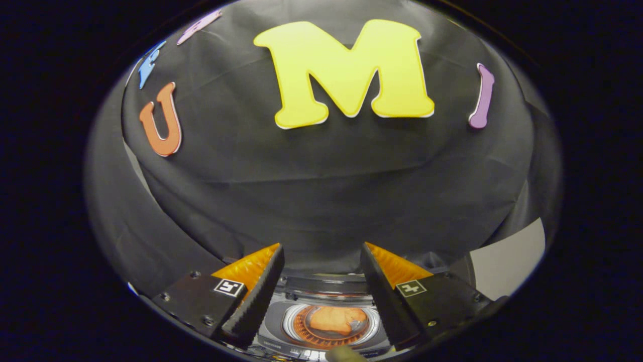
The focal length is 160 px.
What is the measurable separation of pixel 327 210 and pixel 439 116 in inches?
19.05

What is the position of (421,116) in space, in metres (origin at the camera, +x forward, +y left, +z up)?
(0.303, -0.225, 0.178)

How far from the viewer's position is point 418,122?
0.324 meters

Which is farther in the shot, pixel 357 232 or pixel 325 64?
pixel 357 232

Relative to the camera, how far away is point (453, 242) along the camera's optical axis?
726mm

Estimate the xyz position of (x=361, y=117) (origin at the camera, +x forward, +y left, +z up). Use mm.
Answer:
(327, -80, 164)

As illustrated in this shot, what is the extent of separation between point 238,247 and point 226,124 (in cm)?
86.5

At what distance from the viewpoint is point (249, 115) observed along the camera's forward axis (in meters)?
0.327

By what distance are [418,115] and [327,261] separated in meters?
0.983

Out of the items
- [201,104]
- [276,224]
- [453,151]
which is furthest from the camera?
[276,224]

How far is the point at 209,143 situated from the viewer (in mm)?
371

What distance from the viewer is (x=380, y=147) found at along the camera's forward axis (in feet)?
1.234

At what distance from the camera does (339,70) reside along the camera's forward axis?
0.250 m

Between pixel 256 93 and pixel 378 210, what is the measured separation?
549 millimetres

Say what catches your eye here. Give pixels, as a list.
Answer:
- clothes (335, 320)
- washing machine (297, 330)
- pale grey panel (508, 262)
- lid (325, 284)

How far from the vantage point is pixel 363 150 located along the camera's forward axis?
0.384m

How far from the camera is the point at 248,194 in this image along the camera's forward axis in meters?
0.504

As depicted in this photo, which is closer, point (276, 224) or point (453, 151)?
point (453, 151)
